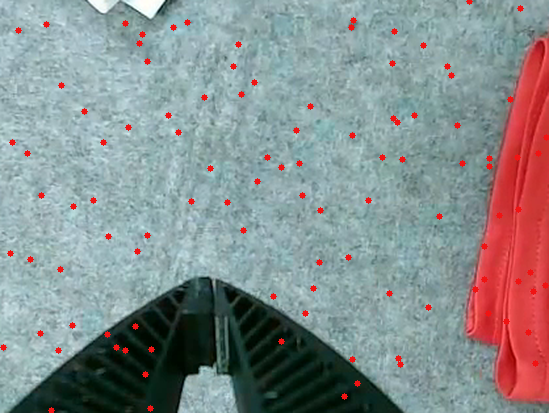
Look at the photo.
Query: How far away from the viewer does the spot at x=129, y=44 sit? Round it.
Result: around 25 centimeters
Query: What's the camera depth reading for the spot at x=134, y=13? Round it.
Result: around 24 centimeters
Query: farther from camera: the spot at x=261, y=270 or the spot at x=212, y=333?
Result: the spot at x=261, y=270
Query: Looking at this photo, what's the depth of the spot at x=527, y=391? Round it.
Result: around 24 centimeters
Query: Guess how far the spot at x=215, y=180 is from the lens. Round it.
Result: around 25 centimeters
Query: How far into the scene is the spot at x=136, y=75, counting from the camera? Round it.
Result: around 25 centimeters
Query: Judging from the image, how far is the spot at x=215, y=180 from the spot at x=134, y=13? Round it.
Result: around 8 centimeters
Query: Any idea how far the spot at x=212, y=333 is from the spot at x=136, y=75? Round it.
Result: around 16 centimeters
